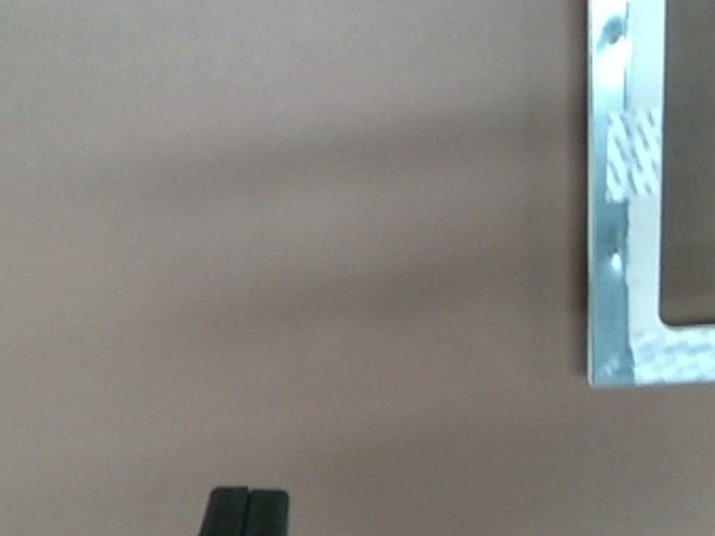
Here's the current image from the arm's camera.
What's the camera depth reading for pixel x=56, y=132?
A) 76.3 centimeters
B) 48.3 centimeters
B
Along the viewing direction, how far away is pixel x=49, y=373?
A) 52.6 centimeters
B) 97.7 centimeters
A
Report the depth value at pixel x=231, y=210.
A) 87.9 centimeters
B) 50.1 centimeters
B
